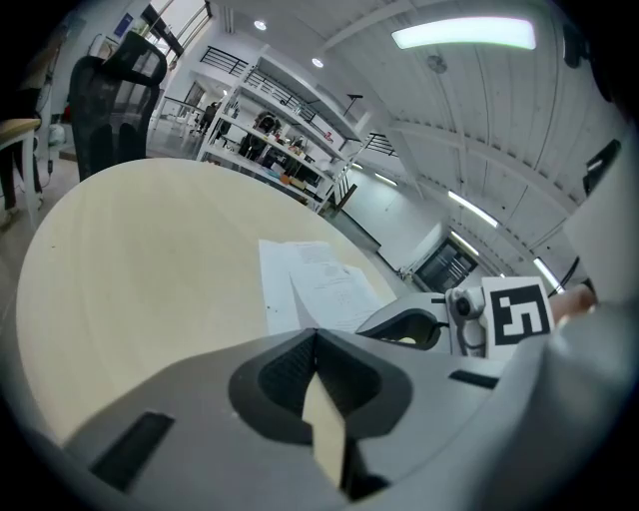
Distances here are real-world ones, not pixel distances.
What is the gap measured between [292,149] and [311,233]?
191.4cm

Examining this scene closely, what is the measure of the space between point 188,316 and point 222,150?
87.59 inches

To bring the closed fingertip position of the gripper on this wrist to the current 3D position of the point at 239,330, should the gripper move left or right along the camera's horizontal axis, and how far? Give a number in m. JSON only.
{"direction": "left", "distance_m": 0.097}

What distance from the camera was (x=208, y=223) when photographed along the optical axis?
25.0 cm

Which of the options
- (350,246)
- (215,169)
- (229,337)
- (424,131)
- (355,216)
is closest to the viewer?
(229,337)

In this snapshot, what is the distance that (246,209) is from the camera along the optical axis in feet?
1.265

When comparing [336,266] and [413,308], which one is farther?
[336,266]

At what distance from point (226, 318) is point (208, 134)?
6.790ft

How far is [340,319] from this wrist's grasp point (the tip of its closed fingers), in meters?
0.165

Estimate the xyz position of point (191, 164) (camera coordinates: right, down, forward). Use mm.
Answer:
(-449, -328, 394)

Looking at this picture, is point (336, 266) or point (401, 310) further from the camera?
point (336, 266)

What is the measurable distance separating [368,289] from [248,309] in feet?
1.166

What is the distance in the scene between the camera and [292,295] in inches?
9.50

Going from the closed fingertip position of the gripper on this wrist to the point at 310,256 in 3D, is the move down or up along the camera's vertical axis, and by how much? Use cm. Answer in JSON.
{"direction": "up", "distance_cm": 5.1}

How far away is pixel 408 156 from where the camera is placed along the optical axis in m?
3.041

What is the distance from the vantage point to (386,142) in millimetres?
4607

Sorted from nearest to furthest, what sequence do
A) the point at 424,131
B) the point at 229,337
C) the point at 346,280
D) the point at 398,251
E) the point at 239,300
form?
the point at 229,337 < the point at 239,300 < the point at 346,280 < the point at 424,131 < the point at 398,251

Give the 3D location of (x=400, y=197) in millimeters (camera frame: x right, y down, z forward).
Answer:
(2810, -1984, 4514)

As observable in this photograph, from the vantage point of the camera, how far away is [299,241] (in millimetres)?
422

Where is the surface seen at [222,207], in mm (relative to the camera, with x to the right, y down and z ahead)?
(-229, -118, 319)

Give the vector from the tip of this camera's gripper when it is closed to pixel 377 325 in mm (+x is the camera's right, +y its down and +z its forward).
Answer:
(56, 21, 36)

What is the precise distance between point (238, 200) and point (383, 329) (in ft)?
1.519

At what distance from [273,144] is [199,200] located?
187.2cm

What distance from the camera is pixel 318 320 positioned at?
0.751 feet

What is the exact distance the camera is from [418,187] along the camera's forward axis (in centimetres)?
388.2

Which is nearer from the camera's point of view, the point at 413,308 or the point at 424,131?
the point at 413,308

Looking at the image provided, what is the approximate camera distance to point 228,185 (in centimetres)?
44.2
